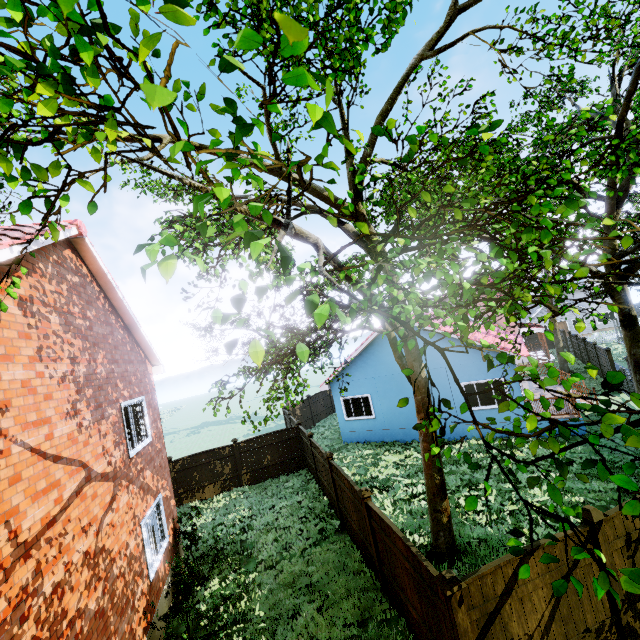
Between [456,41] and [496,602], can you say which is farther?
[456,41]

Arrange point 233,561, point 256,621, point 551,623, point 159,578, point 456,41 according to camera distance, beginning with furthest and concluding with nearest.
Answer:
1. point 233,561
2. point 159,578
3. point 256,621
4. point 456,41
5. point 551,623

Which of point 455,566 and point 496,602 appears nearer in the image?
point 496,602

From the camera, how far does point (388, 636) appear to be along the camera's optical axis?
6.49 metres

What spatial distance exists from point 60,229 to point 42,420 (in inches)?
141

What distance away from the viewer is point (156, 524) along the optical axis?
9125mm

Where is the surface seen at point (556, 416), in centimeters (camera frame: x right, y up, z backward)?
(1075, -439, -1455)

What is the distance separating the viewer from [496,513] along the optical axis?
9.72 meters

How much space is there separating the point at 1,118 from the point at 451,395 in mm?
17710

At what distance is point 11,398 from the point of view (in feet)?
14.6

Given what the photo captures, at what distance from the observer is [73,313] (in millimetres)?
6676

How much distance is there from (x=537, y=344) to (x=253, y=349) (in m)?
45.0

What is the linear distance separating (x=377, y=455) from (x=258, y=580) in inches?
358

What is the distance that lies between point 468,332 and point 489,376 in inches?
583

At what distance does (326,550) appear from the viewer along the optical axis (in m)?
9.83

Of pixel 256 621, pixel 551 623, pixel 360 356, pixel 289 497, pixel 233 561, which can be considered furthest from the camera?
pixel 360 356

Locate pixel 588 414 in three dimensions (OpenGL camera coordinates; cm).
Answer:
(1341, -472, -1598)

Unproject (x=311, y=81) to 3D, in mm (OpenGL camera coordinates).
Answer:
(-27, 768, -1030)

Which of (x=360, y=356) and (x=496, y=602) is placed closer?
(x=496, y=602)

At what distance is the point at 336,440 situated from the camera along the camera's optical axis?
20328 millimetres

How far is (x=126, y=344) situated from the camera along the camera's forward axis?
9.46 m

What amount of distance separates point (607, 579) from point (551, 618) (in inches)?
174

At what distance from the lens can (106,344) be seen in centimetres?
803
